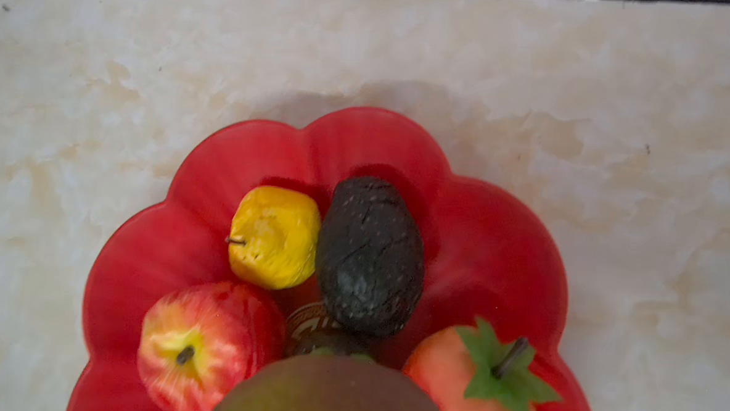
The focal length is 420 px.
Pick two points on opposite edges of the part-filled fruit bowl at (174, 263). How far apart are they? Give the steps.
Real size ≈ 23.9 cm
Edge pixels: (83, 321), (560, 335)
Size in pixels = √((560 − 83)² + (335 − 321)²) = 477 px
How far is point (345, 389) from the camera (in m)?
0.07
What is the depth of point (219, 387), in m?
0.19
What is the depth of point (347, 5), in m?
0.32
